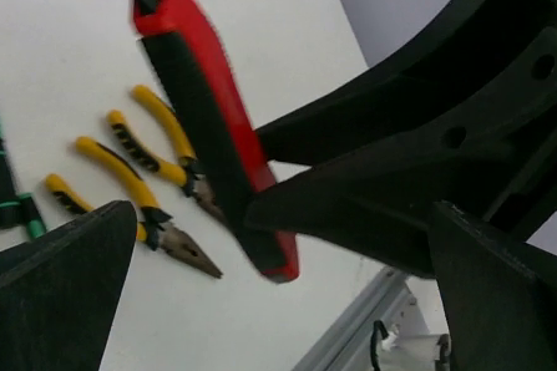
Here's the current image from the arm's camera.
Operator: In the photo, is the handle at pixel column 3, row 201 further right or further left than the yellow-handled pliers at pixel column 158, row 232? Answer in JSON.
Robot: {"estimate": "left"}
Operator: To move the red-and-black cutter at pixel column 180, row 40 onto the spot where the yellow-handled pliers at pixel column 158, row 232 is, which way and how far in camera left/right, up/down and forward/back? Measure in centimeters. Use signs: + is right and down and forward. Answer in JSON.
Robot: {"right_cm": -7.4, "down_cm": 9.4, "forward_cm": 23.7}
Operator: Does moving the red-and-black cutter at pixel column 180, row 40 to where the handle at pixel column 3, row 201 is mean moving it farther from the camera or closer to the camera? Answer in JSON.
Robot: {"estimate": "farther"}
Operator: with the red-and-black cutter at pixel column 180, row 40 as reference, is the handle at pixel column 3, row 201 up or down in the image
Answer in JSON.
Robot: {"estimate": "down"}
